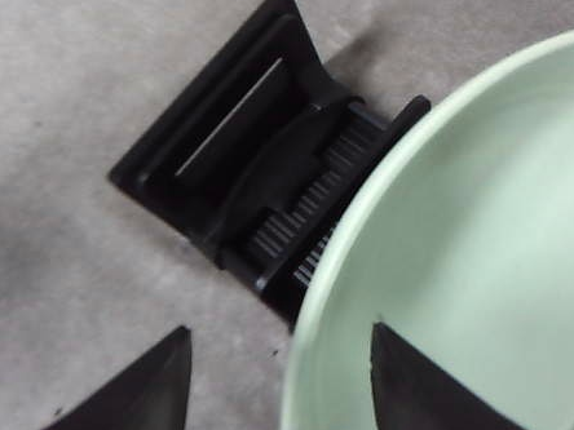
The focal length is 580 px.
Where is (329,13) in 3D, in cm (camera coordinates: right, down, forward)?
(2.5, -12.0, 34.6)

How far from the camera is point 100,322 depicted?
1.054ft

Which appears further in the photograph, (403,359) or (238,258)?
(238,258)

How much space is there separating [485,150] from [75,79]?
29.8 cm

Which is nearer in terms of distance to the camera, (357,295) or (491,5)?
(357,295)

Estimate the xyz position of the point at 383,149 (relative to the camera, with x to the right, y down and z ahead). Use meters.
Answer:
(0.041, -0.028, 0.248)

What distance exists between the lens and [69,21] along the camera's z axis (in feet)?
1.300

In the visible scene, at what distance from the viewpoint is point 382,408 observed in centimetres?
10.9

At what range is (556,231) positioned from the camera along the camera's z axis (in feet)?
0.633

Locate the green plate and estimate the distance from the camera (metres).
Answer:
[502, 220], 0.184 metres

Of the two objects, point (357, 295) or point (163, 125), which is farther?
point (163, 125)

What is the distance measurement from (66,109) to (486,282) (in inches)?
11.45

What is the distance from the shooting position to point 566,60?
5.80 inches

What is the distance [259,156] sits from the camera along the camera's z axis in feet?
0.982

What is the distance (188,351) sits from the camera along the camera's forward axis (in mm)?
118

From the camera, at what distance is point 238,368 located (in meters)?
0.295

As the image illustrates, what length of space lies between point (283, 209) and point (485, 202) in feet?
0.437

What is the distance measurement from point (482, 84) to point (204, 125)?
15.0cm
